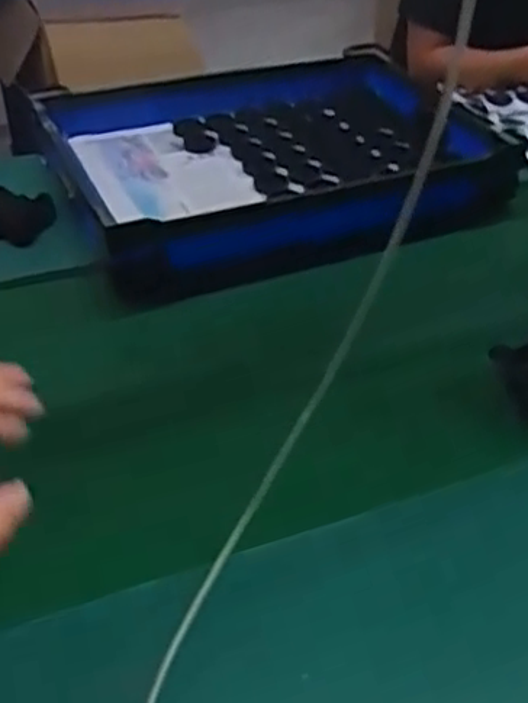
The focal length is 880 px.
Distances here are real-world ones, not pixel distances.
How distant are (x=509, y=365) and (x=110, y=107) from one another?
2.698 ft

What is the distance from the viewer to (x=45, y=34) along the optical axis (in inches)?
104.76

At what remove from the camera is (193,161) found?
140.5 cm

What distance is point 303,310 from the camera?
116.3cm

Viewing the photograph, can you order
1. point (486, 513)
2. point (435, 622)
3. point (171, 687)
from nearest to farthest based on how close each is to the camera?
point (171, 687), point (435, 622), point (486, 513)

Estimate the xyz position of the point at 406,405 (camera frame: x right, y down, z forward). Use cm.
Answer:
(16.7, 6.2, 102.2)

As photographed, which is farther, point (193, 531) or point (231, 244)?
point (231, 244)

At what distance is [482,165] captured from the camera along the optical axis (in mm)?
1270

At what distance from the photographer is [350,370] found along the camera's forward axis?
106.8 centimetres

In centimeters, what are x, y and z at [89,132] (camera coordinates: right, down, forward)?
(-28.2, -35.6, 144.5)

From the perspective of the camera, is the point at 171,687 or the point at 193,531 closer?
the point at 171,687

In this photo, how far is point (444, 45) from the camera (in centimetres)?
172.9

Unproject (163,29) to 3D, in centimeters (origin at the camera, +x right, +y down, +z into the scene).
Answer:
(-29.9, -96.3, 263.9)

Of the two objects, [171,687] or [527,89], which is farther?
[527,89]

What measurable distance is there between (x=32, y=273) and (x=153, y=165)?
336 millimetres

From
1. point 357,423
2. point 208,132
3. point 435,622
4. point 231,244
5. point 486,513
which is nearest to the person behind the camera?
point 435,622

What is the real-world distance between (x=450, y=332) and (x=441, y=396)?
0.10m

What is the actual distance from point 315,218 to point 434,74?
0.73 meters

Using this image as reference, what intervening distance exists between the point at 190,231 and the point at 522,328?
0.43m

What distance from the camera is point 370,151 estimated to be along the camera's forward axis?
1.45 m

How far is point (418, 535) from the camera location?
810mm

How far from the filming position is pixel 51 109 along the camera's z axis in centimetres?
139.9

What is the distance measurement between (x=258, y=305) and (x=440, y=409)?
11.42 inches
